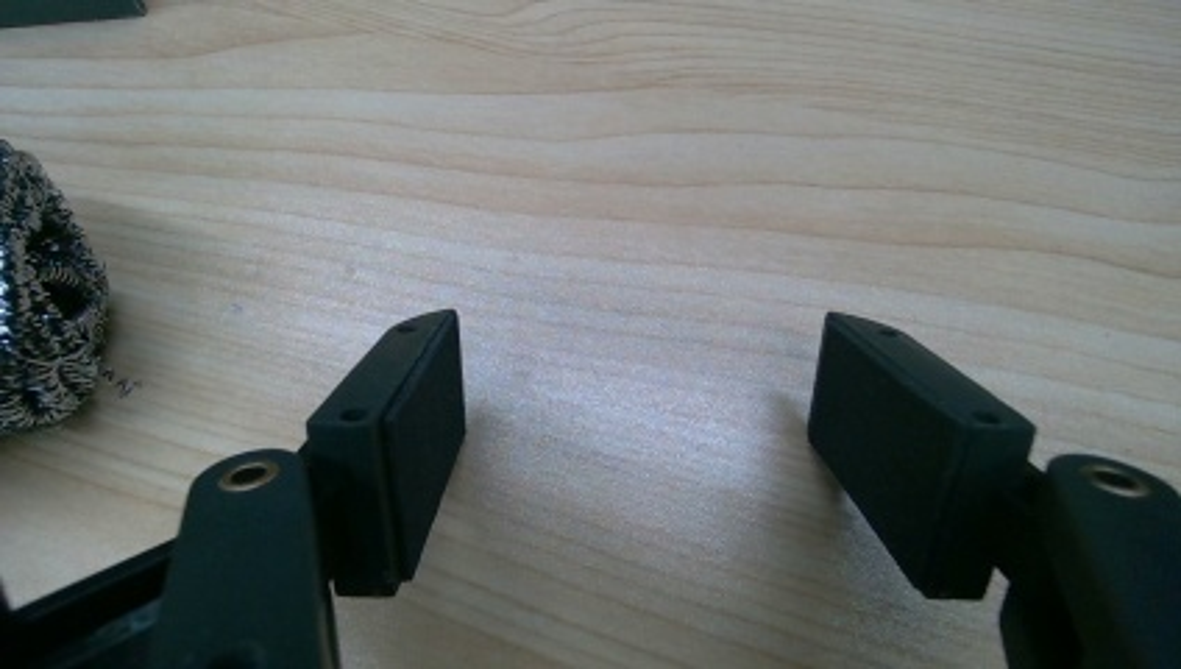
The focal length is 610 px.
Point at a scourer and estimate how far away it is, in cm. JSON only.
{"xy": [43, 335], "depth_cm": 9.6}
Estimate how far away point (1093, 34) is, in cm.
16.5
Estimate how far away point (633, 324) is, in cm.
11.8
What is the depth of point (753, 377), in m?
0.113
